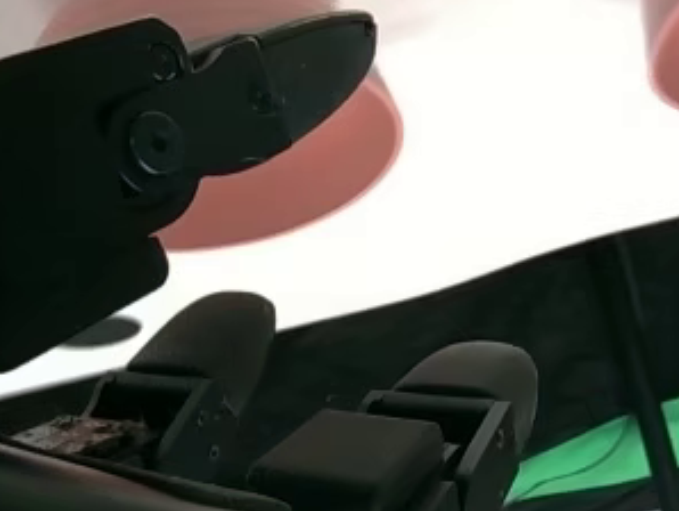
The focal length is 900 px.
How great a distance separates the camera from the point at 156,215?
4.37 inches

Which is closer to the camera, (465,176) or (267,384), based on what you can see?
(465,176)

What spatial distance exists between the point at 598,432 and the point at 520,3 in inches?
22.71

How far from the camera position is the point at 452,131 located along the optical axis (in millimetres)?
413

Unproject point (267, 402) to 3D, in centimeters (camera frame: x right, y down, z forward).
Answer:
(-6.9, 14.3, 87.3)

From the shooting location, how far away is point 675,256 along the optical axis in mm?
842

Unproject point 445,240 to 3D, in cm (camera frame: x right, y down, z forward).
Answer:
(6.3, -0.8, 53.5)

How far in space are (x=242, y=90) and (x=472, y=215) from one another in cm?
39.8

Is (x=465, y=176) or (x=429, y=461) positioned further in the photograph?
(x=465, y=176)

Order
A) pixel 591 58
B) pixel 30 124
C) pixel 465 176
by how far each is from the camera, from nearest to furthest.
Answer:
pixel 30 124 < pixel 591 58 < pixel 465 176

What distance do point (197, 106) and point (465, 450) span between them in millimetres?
58

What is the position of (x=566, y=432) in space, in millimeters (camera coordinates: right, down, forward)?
(211, 164, 822)

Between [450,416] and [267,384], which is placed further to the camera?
[267,384]

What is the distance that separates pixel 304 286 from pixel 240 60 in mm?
447

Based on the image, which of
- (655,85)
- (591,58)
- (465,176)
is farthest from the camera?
(465,176)

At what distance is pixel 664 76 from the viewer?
28.0 centimetres

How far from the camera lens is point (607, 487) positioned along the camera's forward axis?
101.5cm

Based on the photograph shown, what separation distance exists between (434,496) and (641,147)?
1.266 ft

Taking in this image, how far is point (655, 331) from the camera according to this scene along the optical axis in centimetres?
82.8

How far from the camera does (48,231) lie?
10.0cm

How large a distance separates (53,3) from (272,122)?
0.202 metres

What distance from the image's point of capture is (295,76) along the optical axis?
0.405 ft

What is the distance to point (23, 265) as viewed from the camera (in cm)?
9.8
